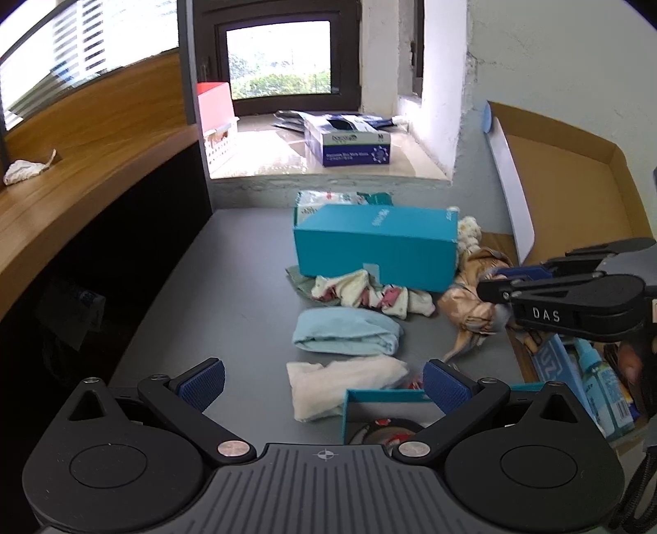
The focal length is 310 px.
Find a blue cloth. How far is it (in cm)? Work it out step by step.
Position in the image: (336, 330)
Edges: (296, 327), (400, 335)
Size in pixels = √((400 − 296)² + (335 − 327)²) = 104 px
True size ≈ 9.2 cm
Distance = focal length × true size / size in pixels = 310 × 9.2 / 104 = 27.4 cm
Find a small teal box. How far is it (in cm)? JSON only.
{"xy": [407, 247], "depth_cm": 27.3}
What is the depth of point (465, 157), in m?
0.441
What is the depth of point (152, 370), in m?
0.257
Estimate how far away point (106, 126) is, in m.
0.383
